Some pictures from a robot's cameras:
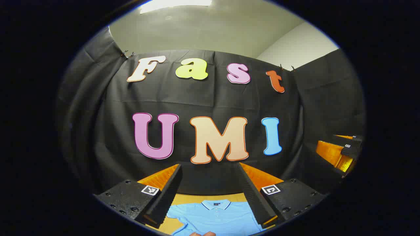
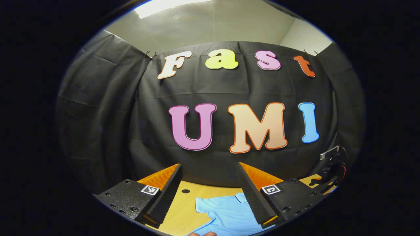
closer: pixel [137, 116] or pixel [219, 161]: Pixel [219, 161]
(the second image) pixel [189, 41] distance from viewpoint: 41.0 in
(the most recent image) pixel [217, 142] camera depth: 21.4 in
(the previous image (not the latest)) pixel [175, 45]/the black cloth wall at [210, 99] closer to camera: The black cloth wall at [210, 99]
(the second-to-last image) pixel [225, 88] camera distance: 26.5 in
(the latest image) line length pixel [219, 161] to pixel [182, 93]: 20.8 in
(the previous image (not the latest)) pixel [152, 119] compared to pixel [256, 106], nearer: Pixel [152, 119]
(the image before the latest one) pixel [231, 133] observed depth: 21.8 in
